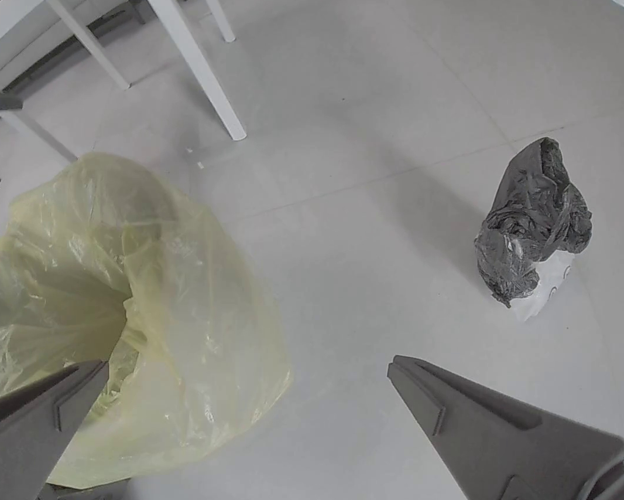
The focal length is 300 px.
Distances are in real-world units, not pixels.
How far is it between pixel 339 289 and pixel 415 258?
0.104 m

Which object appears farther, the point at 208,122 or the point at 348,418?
the point at 208,122

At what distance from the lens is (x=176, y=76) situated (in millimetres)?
660

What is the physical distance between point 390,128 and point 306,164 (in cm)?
14.8

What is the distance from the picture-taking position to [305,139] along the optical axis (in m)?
0.491

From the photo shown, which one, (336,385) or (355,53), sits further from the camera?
(355,53)

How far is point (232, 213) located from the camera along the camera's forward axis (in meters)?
0.465

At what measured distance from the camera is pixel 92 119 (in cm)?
67.9

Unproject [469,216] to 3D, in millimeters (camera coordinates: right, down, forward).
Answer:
(212, -40, 393)

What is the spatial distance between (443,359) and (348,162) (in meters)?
0.298

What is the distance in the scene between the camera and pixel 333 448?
0.325m

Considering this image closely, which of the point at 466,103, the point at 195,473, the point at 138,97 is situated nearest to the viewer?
the point at 195,473

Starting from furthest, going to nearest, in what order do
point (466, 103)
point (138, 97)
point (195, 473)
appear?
point (138, 97), point (466, 103), point (195, 473)

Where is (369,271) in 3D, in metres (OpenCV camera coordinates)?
(0.074, 0.027, 0.394)

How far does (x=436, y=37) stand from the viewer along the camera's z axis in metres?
0.529

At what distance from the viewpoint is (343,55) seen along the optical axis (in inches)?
21.90

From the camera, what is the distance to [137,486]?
0.324 meters

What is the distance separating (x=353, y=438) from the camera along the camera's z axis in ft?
1.070

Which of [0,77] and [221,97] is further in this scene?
[0,77]

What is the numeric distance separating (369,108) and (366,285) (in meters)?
0.302

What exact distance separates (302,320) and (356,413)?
0.127m

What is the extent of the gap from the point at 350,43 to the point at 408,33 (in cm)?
12.6

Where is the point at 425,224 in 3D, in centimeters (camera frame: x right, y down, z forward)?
(15.2, -3.1, 40.2)
